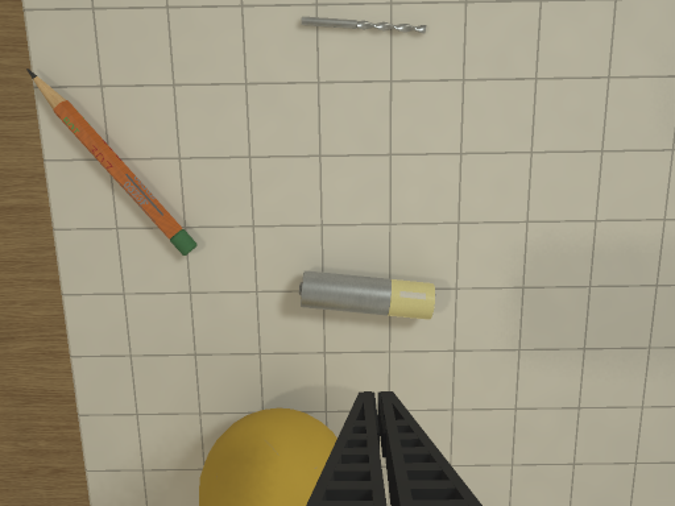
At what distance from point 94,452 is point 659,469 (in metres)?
0.314

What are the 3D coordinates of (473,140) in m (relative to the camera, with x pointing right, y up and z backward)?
(0.066, 0.054, -0.267)

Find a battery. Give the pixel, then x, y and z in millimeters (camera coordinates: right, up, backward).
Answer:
(367, 295), at (14, -21, -266)

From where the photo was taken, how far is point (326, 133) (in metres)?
0.267

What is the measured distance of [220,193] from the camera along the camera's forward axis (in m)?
0.273

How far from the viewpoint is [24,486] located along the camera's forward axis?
4.164ft

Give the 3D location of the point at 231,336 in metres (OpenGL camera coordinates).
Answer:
(-0.056, -0.044, -0.290)

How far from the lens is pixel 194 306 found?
0.940ft

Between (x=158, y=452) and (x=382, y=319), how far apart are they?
14.5 cm

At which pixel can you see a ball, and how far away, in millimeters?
[266, 460], 240 millimeters

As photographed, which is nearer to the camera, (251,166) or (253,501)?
(253,501)

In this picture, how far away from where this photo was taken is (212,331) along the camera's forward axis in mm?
290

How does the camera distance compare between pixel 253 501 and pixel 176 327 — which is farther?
pixel 176 327

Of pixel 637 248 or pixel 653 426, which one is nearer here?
pixel 637 248

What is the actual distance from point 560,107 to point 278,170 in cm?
13.9

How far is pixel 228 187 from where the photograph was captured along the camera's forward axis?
27.3 cm

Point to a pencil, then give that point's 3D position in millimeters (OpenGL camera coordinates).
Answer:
(116, 168), at (-105, 40, -262)

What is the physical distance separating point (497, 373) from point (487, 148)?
0.119 m

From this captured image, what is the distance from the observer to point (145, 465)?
307 millimetres

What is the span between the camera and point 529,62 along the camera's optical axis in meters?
0.259
